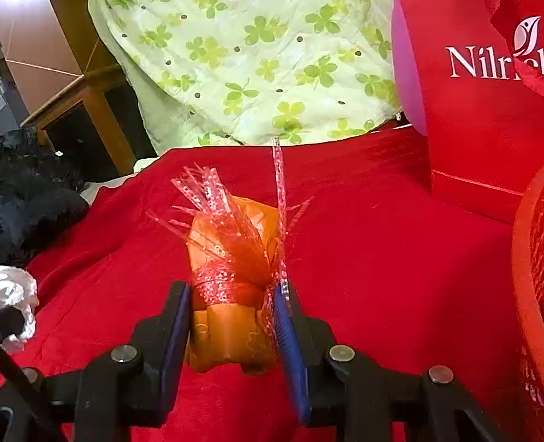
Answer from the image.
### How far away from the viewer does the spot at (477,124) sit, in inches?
11.9 inches

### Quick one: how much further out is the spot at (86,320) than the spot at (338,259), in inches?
2.8 inches

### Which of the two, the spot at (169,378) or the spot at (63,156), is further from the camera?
the spot at (63,156)

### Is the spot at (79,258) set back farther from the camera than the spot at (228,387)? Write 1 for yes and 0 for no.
1

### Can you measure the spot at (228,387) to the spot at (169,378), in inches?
9.7 inches

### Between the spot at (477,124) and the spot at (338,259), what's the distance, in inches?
8.9 inches

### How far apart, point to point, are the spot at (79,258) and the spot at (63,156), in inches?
24.0 inches

